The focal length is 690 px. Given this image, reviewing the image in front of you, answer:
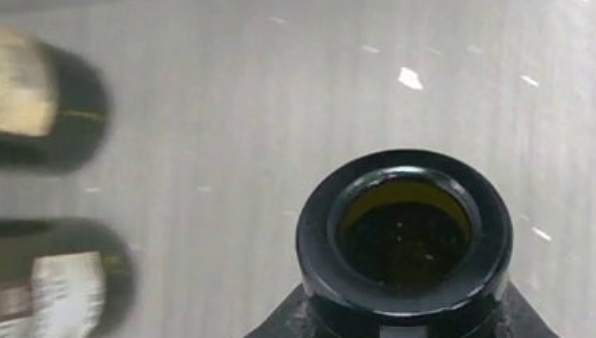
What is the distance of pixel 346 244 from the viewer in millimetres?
112

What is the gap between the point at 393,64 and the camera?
0.37m

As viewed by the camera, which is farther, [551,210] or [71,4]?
[71,4]

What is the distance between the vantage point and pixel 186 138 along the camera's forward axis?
0.41 metres

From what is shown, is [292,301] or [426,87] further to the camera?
[426,87]

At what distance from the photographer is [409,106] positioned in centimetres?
36.6

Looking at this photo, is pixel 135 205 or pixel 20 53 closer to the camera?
pixel 20 53

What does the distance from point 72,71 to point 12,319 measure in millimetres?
145

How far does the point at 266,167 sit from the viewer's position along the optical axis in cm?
39.2

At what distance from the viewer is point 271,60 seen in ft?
1.30

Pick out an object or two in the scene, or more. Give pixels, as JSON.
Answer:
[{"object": "dark green glass wine bottle", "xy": [404, 231]}]

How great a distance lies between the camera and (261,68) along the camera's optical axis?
1.301 feet

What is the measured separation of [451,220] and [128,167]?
0.33 m

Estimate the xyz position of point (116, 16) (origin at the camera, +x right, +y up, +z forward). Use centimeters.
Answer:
(-10.3, 8.8, 43.0)

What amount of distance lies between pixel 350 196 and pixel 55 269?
27.1 cm

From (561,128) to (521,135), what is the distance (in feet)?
0.07

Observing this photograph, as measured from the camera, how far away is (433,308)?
95mm

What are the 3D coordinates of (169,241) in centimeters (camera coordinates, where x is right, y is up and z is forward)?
(-7.1, -4.2, 41.0)
